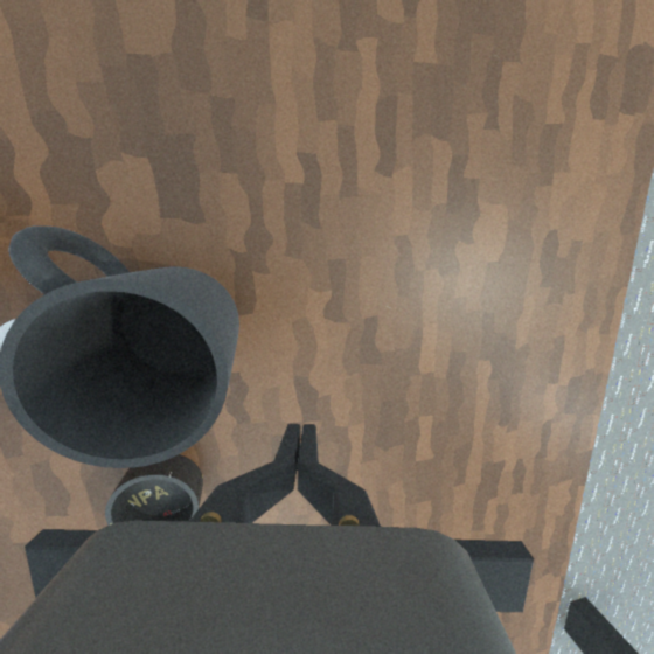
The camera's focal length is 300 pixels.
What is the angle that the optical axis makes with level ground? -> 71 degrees
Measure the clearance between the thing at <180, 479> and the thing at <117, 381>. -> 57 mm
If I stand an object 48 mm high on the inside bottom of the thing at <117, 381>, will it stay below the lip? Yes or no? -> yes
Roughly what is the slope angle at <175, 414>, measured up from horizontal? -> 90 degrees
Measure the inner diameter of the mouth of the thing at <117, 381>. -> 64 mm
